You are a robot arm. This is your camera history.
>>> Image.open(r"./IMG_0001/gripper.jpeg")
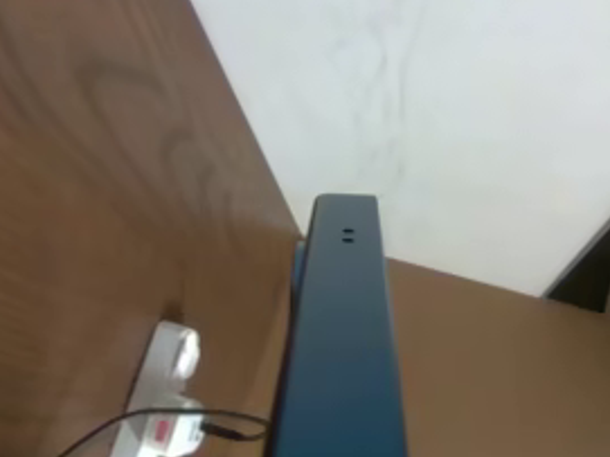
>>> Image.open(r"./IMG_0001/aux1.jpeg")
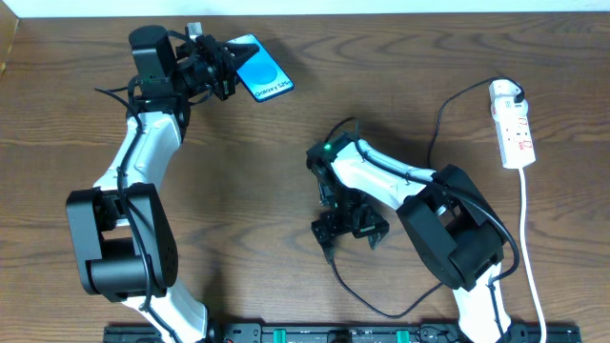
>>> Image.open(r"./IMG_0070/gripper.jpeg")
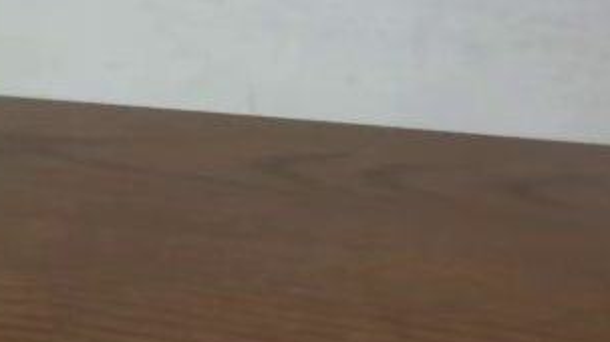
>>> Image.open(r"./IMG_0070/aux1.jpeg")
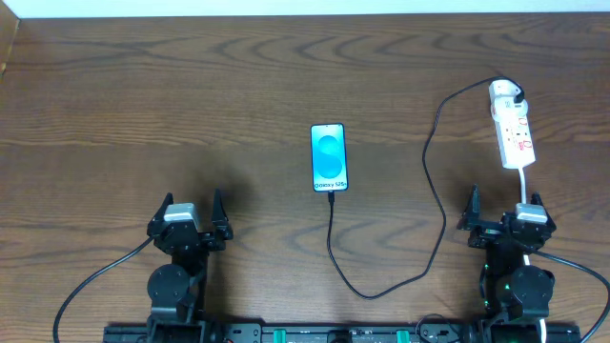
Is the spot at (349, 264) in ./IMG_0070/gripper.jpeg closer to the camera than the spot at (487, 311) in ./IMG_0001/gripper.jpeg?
Yes.

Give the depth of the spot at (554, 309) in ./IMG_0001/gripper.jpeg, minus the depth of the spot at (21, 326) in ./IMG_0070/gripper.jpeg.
65.6 centimetres.

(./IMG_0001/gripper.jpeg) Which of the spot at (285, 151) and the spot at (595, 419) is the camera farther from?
The spot at (595, 419).

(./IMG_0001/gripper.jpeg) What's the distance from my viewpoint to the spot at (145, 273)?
58.1 centimetres.

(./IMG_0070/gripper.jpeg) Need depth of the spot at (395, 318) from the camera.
37.8 centimetres.

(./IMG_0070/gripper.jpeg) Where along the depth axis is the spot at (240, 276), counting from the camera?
40.1 centimetres.

